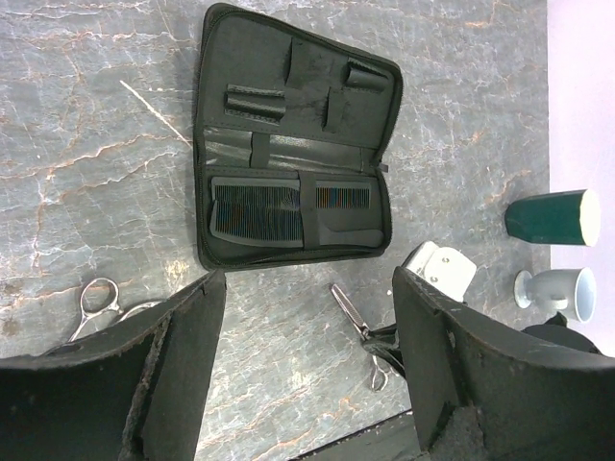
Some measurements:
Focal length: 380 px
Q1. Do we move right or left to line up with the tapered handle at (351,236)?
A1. right

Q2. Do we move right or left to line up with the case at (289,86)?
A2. left

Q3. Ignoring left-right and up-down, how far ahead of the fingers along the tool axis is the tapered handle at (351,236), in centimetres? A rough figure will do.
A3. 17 cm

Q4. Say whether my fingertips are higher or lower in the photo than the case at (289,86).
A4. lower

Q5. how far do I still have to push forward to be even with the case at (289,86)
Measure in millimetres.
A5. 234 mm

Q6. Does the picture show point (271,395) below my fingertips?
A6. yes

